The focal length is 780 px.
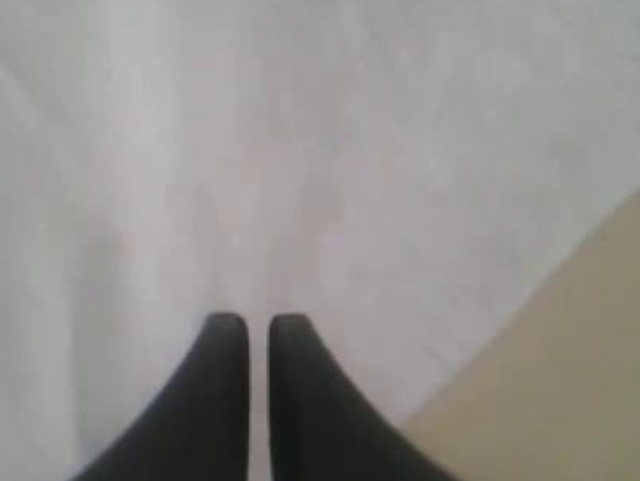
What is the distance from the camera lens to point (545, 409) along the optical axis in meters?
0.25

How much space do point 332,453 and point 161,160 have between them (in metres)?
0.13

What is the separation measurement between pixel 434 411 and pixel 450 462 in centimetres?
1.7

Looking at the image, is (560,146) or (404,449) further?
(560,146)

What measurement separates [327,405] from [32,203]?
0.389 ft

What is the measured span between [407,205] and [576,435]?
0.09 metres

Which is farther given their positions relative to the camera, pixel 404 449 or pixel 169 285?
pixel 169 285

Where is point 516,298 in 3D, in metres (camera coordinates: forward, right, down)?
(0.241, 0.058, 0.017)

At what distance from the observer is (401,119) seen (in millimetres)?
221

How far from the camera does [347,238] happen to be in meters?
0.22

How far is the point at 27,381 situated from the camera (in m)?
0.18

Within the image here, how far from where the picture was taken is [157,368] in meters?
0.20

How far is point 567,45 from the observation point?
243 mm

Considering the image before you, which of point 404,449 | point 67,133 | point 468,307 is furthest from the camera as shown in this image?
point 468,307

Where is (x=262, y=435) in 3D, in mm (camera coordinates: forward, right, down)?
(211, -15, 52)

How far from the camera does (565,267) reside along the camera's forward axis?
24.8 cm

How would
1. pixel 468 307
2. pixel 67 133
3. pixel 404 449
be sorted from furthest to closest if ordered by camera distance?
pixel 468 307
pixel 67 133
pixel 404 449

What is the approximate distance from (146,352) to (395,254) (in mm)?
74

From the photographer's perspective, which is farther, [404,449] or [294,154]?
[294,154]

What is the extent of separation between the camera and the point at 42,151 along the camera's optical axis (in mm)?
182

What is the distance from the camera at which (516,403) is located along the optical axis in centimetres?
24.4

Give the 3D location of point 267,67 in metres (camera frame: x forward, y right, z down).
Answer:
(0.204, -0.014, -0.045)

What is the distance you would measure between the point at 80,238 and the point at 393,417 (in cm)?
10.2
